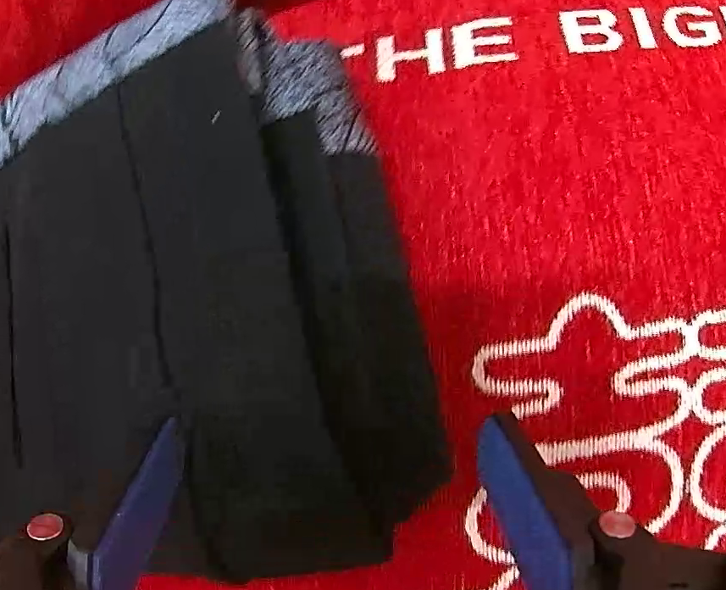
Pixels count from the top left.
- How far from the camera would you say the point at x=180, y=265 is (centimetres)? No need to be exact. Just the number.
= 14
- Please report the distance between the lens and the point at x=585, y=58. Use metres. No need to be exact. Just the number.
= 0.20
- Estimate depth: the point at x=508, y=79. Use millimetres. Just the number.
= 202
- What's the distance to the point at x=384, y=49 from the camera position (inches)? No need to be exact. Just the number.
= 9
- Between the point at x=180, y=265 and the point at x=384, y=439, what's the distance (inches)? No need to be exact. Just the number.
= 3
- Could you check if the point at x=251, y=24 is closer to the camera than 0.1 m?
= no
